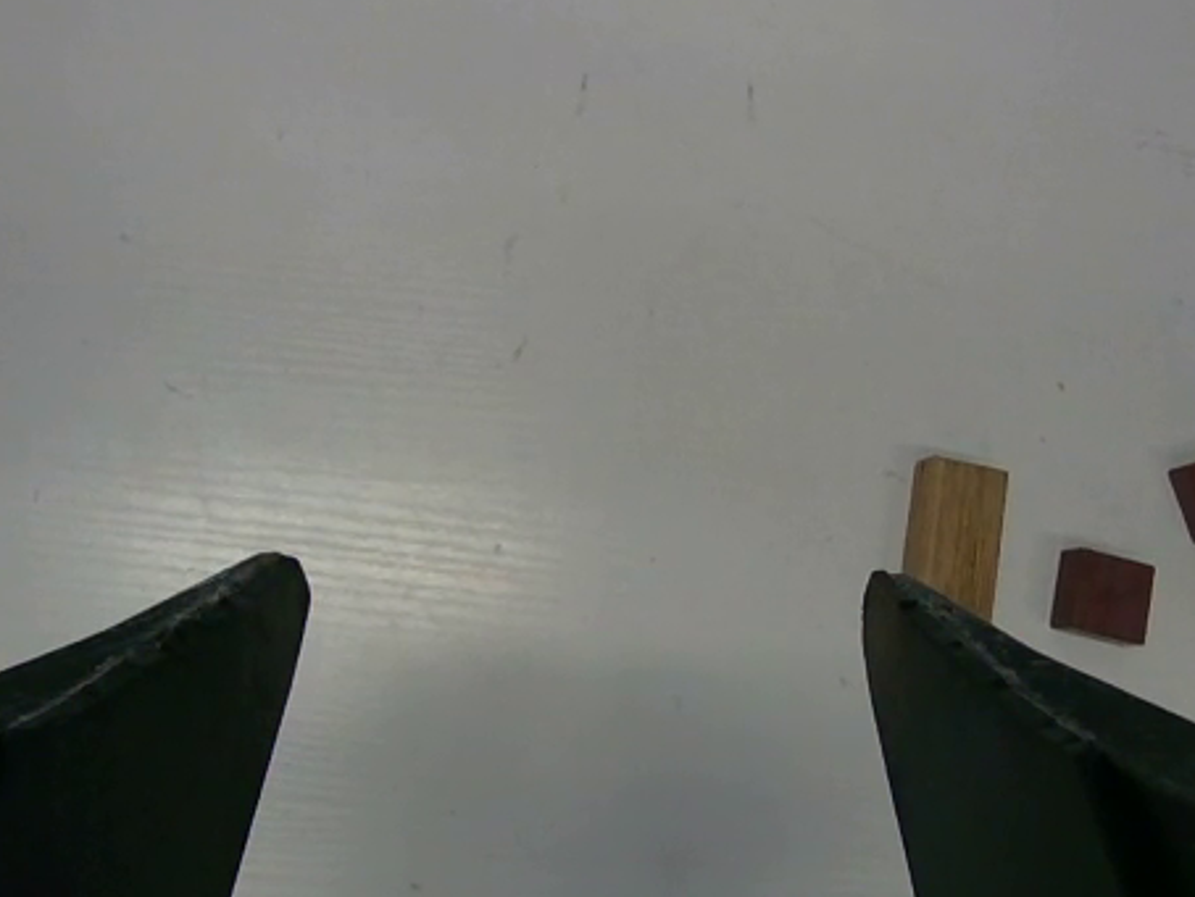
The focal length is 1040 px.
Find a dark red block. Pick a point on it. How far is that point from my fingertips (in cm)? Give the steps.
Where the fingertips would meet: at (576, 588), depth ~ 14.9 cm
Dark red block: at (1101, 601), depth ~ 36.6 cm
Ahead = object depth - fingertip depth = 36.6 - 14.9 = 21.7 cm
Right of the fingertips ~ 17.8 cm
Down from the fingertips ~ 2.9 cm
Total distance = sqrt(ahead**2 + right**2 + down**2) = sqrt(21.7**2 + 17.8**2 + 2.9**2) = 28.2 cm
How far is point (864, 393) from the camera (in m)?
0.38
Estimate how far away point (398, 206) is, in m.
0.37
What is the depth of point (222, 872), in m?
0.12
